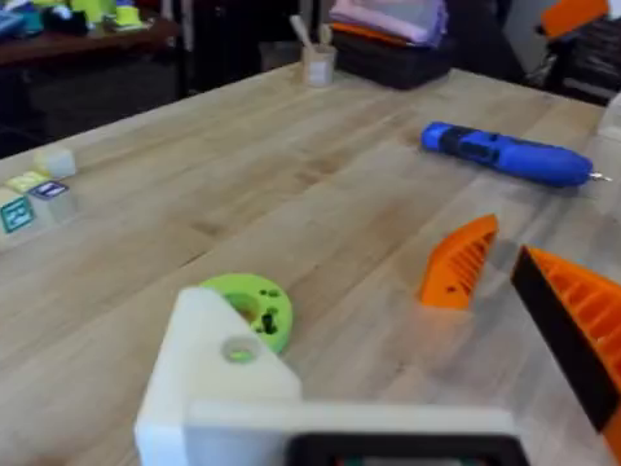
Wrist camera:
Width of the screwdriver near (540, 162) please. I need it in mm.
43 mm
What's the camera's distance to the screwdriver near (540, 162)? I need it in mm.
562 mm
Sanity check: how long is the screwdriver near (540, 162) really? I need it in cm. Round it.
24 cm
